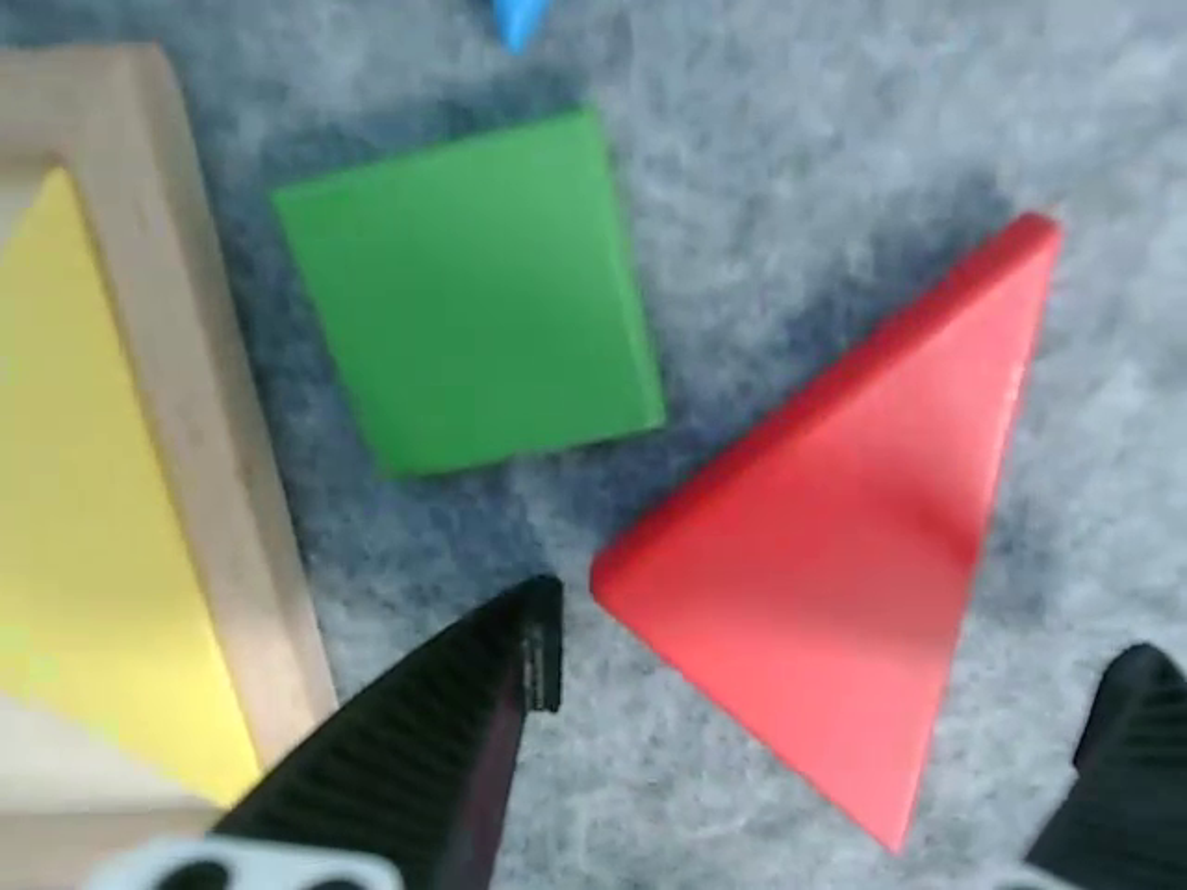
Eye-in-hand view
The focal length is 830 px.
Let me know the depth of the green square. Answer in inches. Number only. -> 3.5
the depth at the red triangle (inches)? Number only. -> 4.2
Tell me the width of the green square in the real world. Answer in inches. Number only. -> 1.4
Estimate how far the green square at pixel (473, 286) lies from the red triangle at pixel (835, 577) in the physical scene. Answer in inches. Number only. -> 2.2
